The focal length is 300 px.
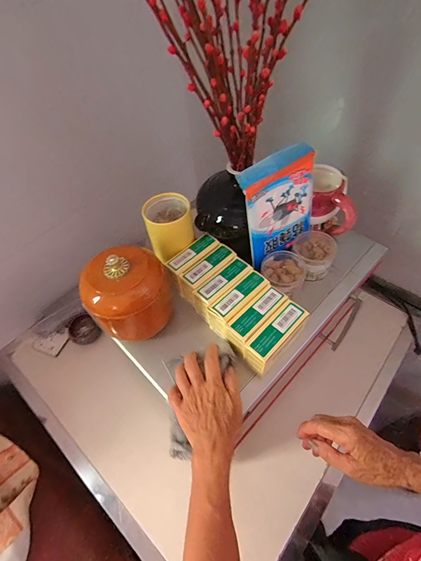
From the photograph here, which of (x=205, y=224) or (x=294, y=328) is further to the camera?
(x=205, y=224)

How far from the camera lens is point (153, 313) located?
46.4 centimetres

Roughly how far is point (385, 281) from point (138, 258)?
72.8 centimetres

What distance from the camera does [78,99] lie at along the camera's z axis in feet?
1.876

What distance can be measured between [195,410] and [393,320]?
27.46 inches

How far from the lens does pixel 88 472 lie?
643 mm

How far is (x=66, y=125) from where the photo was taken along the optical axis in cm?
59.4

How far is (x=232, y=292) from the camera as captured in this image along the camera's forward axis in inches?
18.61

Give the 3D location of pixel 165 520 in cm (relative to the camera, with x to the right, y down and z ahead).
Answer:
(-8.9, 47.7, 58.7)

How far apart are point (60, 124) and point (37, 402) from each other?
654 millimetres

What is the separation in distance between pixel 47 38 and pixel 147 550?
3.108 feet

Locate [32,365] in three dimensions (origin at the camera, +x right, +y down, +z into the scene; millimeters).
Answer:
(-478, 228, 795)

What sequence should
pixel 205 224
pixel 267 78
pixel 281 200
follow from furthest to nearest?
pixel 205 224 → pixel 281 200 → pixel 267 78

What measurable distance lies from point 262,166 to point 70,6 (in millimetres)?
415

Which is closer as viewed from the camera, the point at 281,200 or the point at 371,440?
the point at 371,440

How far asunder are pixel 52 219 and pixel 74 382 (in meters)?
0.414

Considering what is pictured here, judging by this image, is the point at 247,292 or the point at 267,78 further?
the point at 247,292

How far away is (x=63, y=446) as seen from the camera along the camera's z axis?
26.63 inches

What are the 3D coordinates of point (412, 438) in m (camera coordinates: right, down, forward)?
(0.698, 0.546, 1.018)

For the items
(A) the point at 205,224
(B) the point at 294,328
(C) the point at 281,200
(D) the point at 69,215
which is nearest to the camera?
(B) the point at 294,328

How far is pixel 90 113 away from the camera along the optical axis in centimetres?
58.9

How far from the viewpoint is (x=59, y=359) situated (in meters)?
0.798

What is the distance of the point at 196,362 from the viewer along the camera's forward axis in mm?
444
